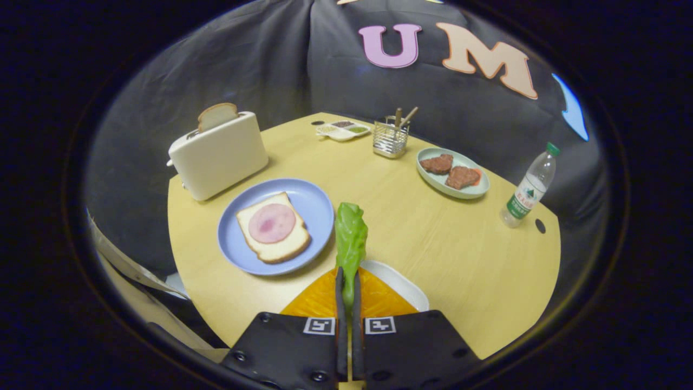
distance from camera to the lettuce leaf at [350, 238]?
Around 5.8 inches.

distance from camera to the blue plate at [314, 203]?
Around 12.2 inches.

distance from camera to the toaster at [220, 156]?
Around 11.3 inches.

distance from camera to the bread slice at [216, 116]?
Around 9.3 inches.

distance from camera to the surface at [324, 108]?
Around 30.7 inches.

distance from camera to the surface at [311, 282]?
Around 8.6 inches.

